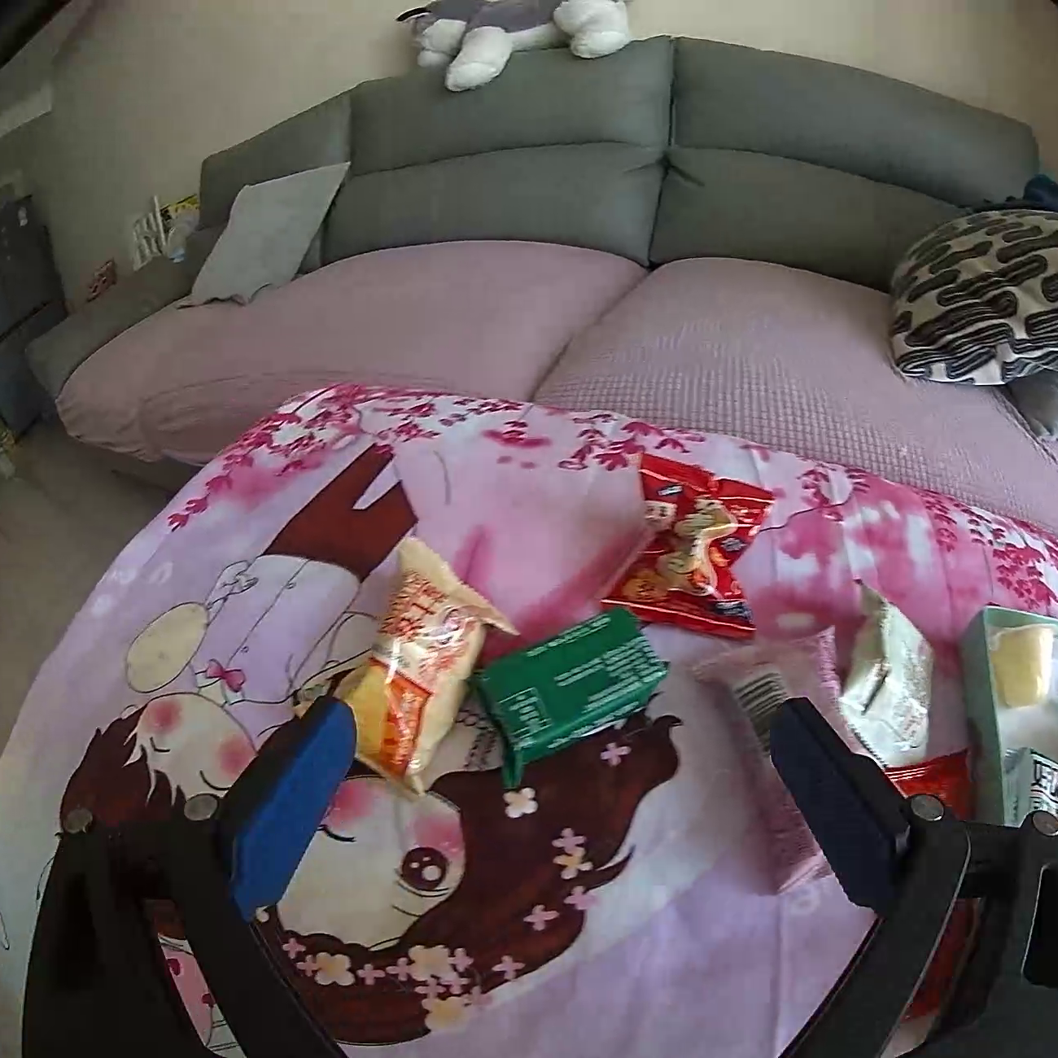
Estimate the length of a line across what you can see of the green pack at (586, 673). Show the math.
Real size ≈ 6.9 cm
Edges: (498, 728), (646, 637)
Size in the image = √((646 − 498)² + (728 − 637)²) = 174 px
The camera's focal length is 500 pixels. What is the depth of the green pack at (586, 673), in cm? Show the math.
Distance = focal length × real size ÷ size in the image = 500 × 6.9 ÷ 174 = 19.8 cm
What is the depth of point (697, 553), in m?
0.219
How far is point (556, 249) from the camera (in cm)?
73.2
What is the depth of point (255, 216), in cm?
82.5
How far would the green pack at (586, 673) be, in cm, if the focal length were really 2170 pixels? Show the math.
Distance = focal length × real size ÷ size in the image = 2170 × 6.9 ÷ 174 = 86.1 cm
